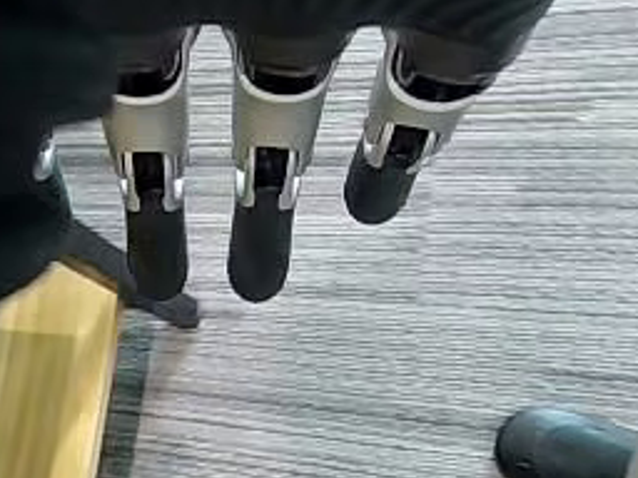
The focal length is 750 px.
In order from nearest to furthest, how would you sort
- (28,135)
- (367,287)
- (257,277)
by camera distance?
(28,135) < (257,277) < (367,287)

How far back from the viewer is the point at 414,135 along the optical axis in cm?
14.8

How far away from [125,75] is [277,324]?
49.2cm

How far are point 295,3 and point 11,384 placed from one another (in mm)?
482

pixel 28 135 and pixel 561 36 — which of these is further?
pixel 561 36

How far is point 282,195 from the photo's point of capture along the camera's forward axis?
6.09 inches

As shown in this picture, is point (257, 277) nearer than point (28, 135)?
No

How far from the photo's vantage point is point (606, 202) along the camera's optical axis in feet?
1.863

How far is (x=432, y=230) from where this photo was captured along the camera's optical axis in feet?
1.939

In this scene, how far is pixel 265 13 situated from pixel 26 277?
0.039 meters

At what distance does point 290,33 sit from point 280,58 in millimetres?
26

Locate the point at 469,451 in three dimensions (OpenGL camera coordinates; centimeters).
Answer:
(10.7, -15.3, -54.0)

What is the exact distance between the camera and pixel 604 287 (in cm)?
55.2

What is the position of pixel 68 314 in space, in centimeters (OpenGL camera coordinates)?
(-18.0, -5.4, -52.1)

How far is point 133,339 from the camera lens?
623 mm

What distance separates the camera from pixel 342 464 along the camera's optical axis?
21.88 inches

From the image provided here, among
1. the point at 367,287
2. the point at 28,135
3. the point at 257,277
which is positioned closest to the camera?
the point at 28,135

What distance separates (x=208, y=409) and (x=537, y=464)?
24.7 cm

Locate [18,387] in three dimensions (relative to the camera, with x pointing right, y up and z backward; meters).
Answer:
(-0.211, -0.103, -0.498)

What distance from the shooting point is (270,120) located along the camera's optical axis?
0.133 m

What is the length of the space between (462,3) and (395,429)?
19.55 inches

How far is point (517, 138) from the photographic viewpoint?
597 millimetres
